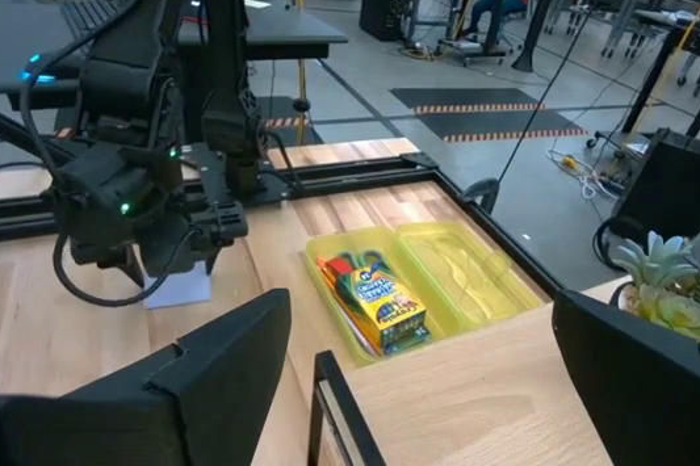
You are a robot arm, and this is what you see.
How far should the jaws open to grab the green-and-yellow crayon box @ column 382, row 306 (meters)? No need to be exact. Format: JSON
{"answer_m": 0.08}
